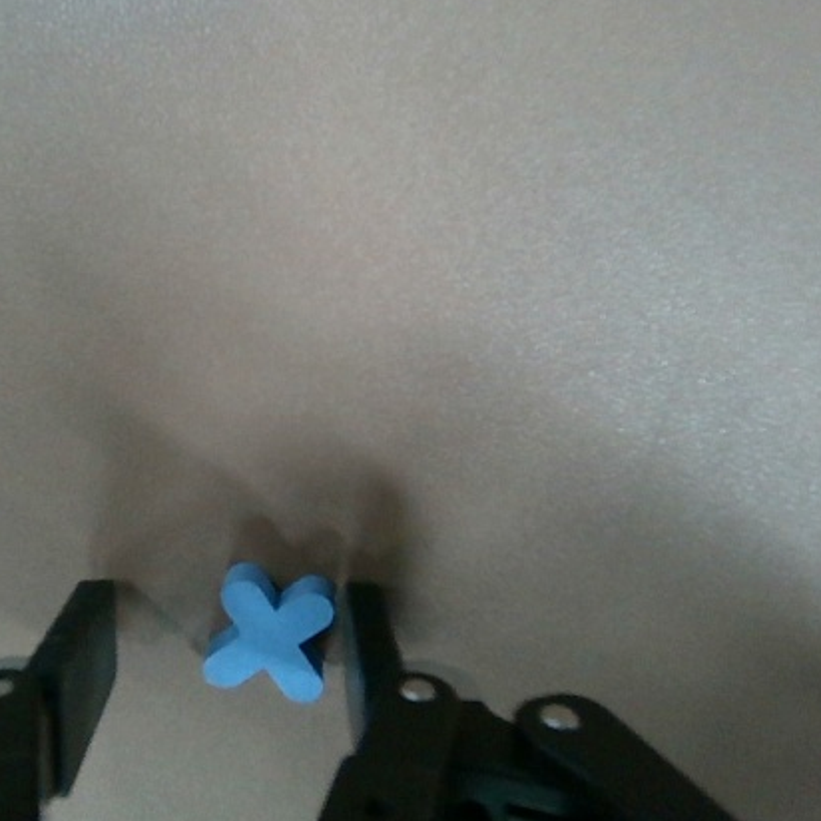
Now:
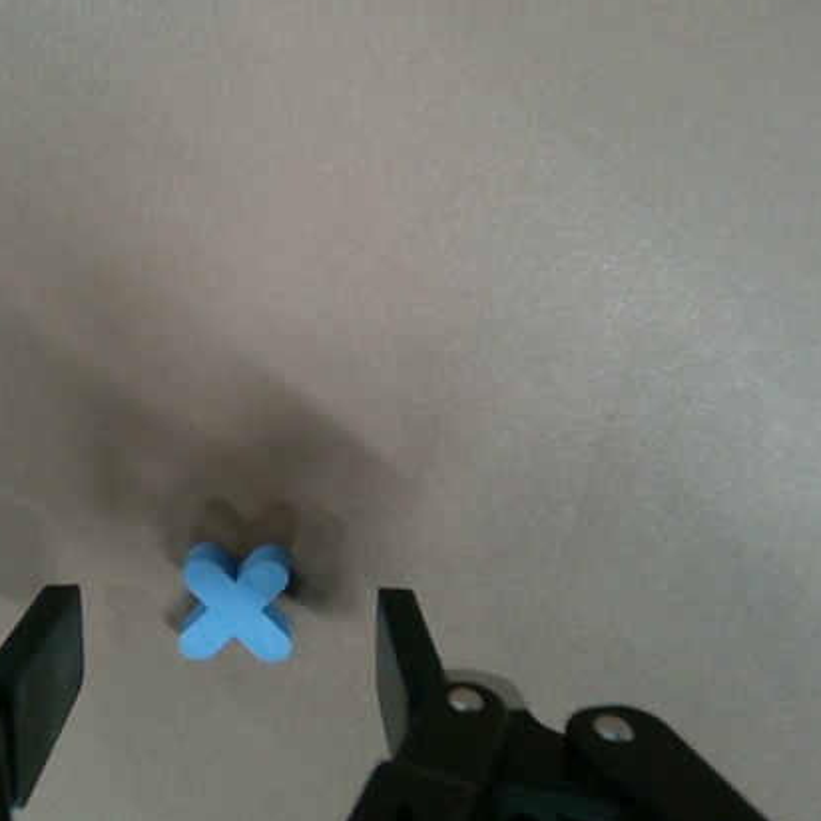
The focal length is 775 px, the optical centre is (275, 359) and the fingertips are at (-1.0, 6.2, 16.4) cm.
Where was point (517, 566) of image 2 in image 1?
[554, 595]
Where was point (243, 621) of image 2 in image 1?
[276, 653]
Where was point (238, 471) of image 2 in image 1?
[262, 489]
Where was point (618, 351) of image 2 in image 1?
[666, 359]
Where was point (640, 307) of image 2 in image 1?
[691, 311]
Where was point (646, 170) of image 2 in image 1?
[698, 159]
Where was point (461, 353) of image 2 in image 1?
[492, 361]
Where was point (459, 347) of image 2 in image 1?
[490, 354]
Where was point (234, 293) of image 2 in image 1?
[247, 296]
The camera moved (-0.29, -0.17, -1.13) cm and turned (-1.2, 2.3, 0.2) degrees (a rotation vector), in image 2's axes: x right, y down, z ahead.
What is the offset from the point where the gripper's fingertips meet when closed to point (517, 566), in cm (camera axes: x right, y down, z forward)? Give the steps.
Match in image 1: (554, 595)
Lens distortion: small
Without the rotation = (554, 595) rotated by (1.2, -2.3, -0.2) degrees = (519, 573)
Parallax in y = 573 - 566 = 7 px, too small to triangulate
Depth by eye ~ 16.7 cm
Right of the camera = (x - centre x) * depth / focal length = (517 - 275) * 16.7 / 775 = 5.2 cm
Down from the camera = (y - centre y) * depth / focal length = (566 - 359) * 16.7 / 775 = 4.5 cm
Offset = (right, down, depth) - fingertips = (5.2, 4.5, 16.7) - (-1.0, 6.2, 16.4) = (6.2, -1.7, 0.3) cm
Would the fingertips close on that exact spot? no
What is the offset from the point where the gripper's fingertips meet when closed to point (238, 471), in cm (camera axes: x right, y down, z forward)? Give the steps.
Match in image 1: (262, 489)
Lens distortion: small
Without the rotation = (262, 489) rotated by (1.2, -2.3, -0.2) degrees = (231, 473)
Parallax in x = 231 - 238 = -7 px, too small to triangulate
Depth by eye ~ 16.2 cm
Right of the camera = (x - centre x) * depth / focal length = (238 - 275) * 16.2 / 775 = -0.8 cm
Down from the camera = (y - centre y) * depth / focal length = (471 - 359) * 16.2 / 775 = 2.3 cm
Offset = (right, down, depth) - fingertips = (-0.8, 2.3, 16.2) - (-1.0, 6.2, 16.4) = (0.2, -3.9, -0.2) cm
Would the fingertips close on that exact spot? no
